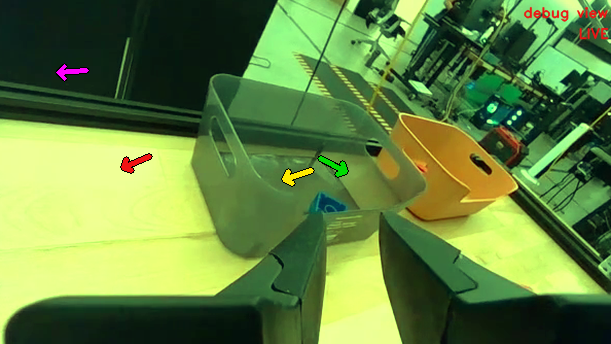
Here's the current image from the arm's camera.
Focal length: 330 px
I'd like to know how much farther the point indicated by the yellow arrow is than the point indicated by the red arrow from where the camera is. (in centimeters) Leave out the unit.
8.9
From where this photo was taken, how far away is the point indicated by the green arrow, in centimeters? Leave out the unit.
40.8
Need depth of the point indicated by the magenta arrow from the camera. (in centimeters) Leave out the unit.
108.8
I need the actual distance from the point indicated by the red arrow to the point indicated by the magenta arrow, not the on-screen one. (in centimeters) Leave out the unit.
108.7
